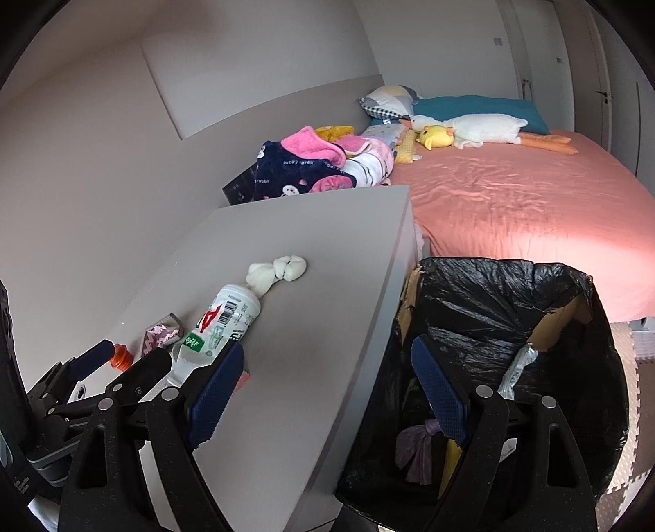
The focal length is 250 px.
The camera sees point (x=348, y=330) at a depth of 22.9 cm.
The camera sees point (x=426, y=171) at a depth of 99.9 cm.
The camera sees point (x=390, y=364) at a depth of 29.7 cm.
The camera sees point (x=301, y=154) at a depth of 61.2 cm.
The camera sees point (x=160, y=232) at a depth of 47.5 cm.
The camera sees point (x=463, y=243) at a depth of 71.5 cm.
